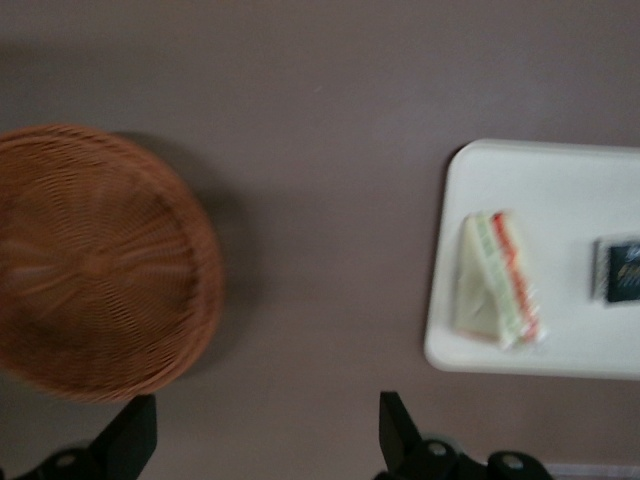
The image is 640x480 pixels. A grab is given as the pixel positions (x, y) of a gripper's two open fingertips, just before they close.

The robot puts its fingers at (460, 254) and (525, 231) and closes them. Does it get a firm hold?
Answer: No

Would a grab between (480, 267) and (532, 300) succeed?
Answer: No

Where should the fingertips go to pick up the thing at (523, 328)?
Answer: [[482, 300], [536, 283]]

